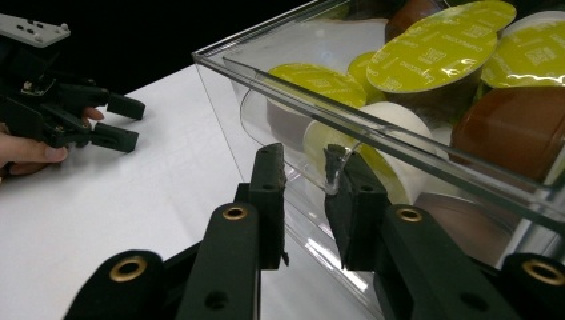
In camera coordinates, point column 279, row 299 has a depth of 15.5 cm.
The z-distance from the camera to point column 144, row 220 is 22.0 cm.
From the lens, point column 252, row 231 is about 6.5 cm away.
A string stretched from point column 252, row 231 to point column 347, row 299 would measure 10.9 cm.
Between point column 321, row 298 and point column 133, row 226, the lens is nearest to point column 321, row 298.
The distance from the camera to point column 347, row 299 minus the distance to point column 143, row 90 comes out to -27.2 cm.
